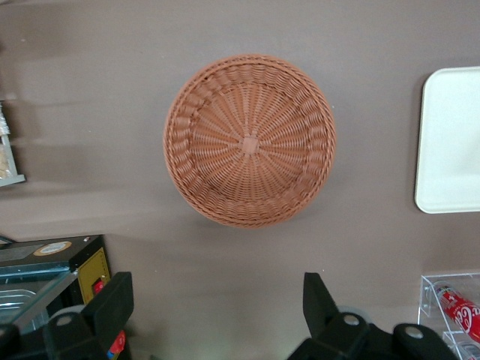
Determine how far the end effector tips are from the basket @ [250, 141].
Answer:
39.6 centimeters.
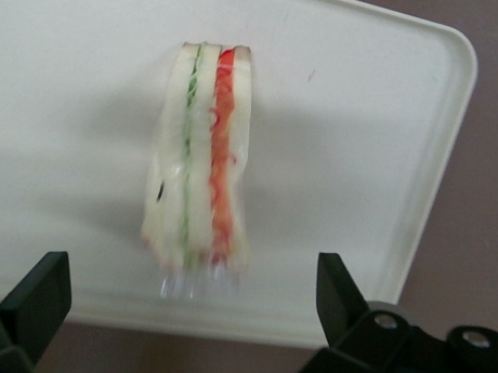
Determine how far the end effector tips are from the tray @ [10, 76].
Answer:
18.4 centimeters.
